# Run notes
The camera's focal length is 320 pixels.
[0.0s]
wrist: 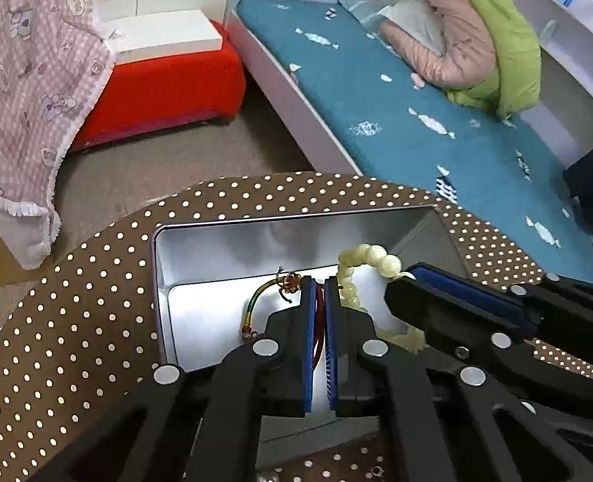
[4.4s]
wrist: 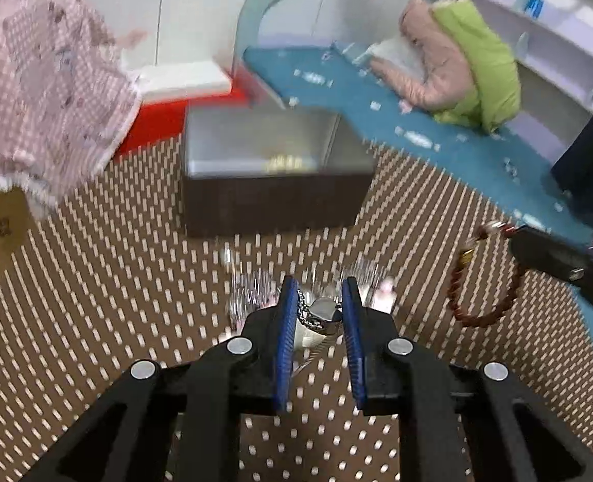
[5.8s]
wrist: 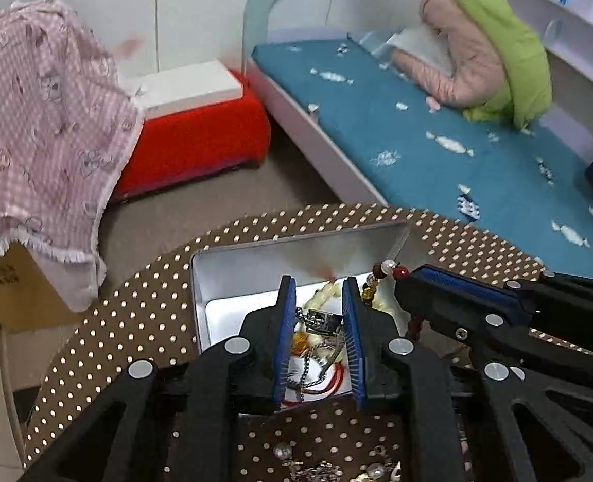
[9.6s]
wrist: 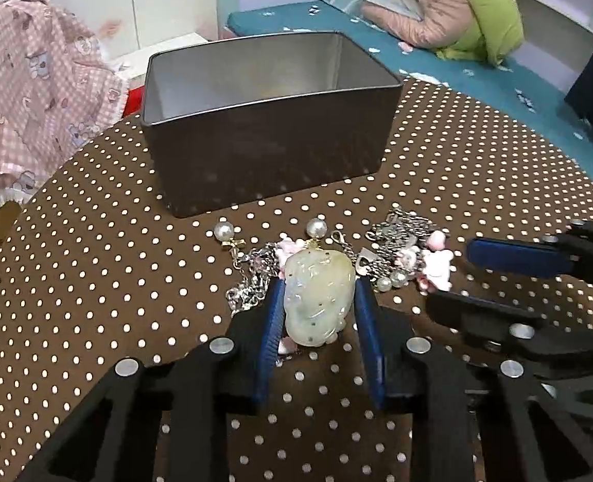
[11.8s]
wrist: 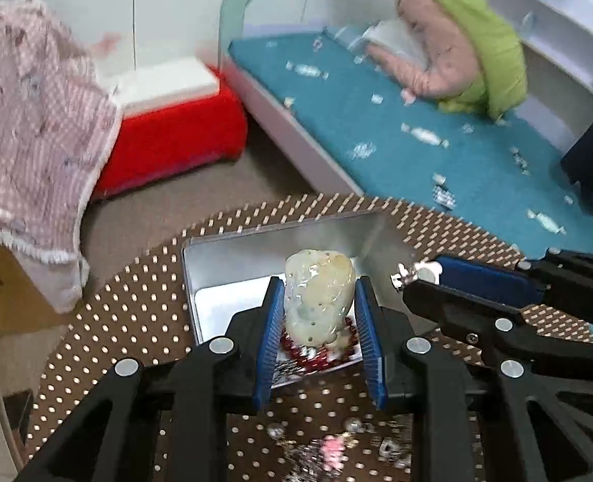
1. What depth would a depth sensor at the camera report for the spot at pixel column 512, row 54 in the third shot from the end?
Its depth is about 81.4 cm.
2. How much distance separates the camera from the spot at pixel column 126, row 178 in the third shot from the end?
100.6 cm from the camera.
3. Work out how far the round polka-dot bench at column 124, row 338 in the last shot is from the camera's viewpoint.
About 20.2 cm.
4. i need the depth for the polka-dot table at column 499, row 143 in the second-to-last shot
It's roughly 24.0 cm from the lens.
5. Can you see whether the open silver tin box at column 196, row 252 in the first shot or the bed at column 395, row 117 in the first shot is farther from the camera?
The bed is the farther one.
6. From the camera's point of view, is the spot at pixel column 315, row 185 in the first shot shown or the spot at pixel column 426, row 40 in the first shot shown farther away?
Looks like the spot at pixel column 426, row 40 in the first shot shown.
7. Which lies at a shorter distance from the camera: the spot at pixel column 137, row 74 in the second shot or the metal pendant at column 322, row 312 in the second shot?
The metal pendant at column 322, row 312 in the second shot, it seems.
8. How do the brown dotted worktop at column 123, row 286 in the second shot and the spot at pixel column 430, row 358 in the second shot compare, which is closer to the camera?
Closer: the spot at pixel column 430, row 358 in the second shot
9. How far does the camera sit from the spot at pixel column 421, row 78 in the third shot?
I'd estimate 108.4 cm.
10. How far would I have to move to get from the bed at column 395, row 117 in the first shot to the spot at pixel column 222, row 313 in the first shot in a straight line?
83.1 cm or so.
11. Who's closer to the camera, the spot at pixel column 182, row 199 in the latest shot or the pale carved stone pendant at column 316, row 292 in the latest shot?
Should be the pale carved stone pendant at column 316, row 292 in the latest shot.
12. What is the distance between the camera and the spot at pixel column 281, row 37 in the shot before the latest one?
Roughly 19.3 cm.
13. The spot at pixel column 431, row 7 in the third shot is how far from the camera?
Close to 95.2 cm.
